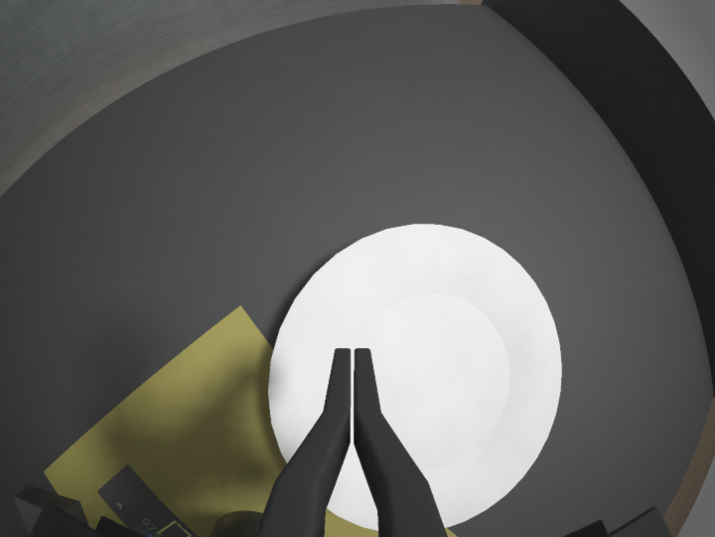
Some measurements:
Of the two, pixel [128, 379] and pixel [679, 234], the farther is pixel [679, 234].
In camera coordinates, the card at [141, 506] has a depth of 14 centimeters.
Measured from the camera, the plate at [430, 361] is 21 centimeters away.
The actual distance between the card at [141, 506] and the plate at [430, 361] is close to 25 centimeters.
From the lens, pixel [302, 341] is about 18 centimeters away.
Pixel [399, 42] appears at a camera distance of 30 centimeters.
In camera coordinates, pixel [504, 6] has a depth of 37 centimeters.
